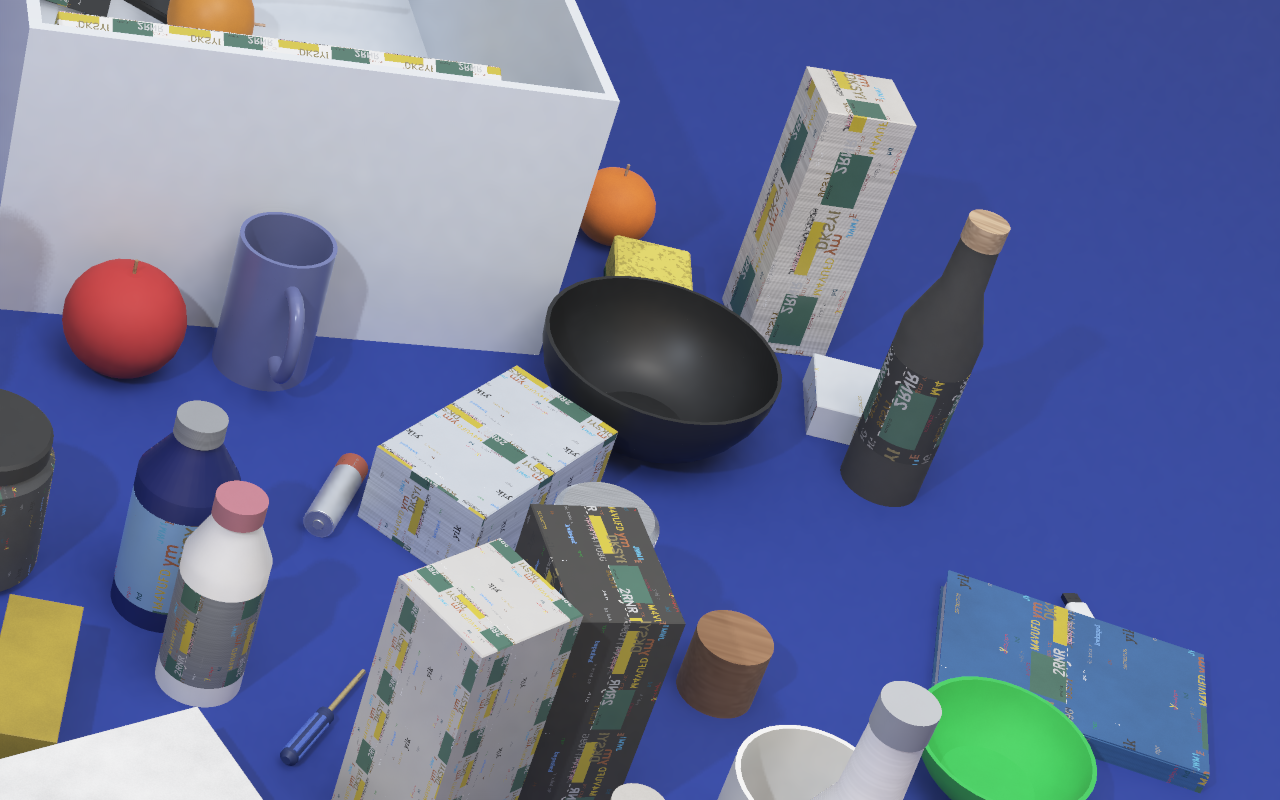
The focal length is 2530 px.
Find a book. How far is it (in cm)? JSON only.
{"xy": [1083, 676], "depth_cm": 171.1}
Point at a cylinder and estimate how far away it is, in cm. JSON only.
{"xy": [724, 664], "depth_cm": 157.1}
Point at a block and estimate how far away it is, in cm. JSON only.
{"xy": [35, 671], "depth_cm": 140.4}
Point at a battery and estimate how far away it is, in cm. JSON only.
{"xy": [335, 495], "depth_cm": 163.3}
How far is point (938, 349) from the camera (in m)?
1.757
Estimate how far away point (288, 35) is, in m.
2.138
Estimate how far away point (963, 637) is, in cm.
170.9
